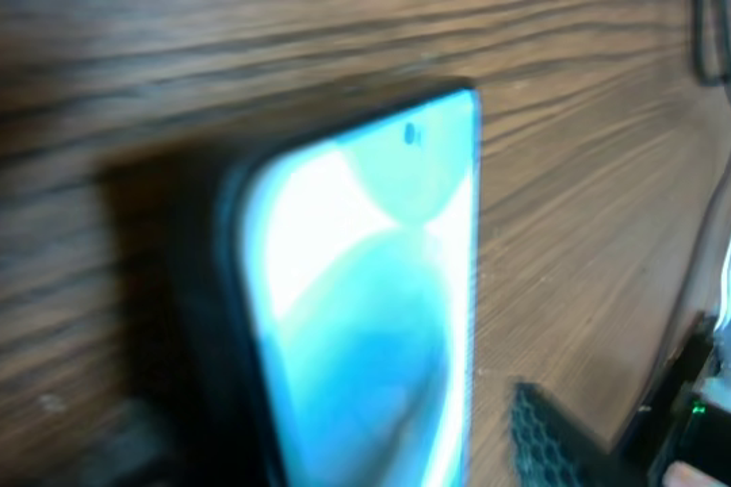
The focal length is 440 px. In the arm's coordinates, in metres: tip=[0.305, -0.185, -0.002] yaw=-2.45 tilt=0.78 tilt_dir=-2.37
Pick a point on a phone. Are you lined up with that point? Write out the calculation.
Phone: pixel (341, 296)
Where the gripper would land, going straight down: (412, 395)
Gap right in the picture ≈ -0.015 m
Gap up in the picture ≈ 0.031 m
Picture right, in the arm's axes = (cos(yaw), sin(yaw)) = (cos(-2.45), sin(-2.45)) = (-0.770, -0.638)
Picture up, in the arm's axes = (-sin(yaw), cos(yaw)) = (0.638, -0.770)
Move = gap right · picture right + gap up · picture up = -0.015 · (-0.770, -0.638) + 0.031 · (0.638, -0.770) = (0.031, -0.014) m
Goal = tip + move = (0.305, -0.185) + (0.031, -0.014) = (0.336, -0.199) m
Distance to move = √(0.031² + (-0.014)²) = 0.034 m
Lined up (within 0.02 m)? 0.034 ≥ 0.02, so no
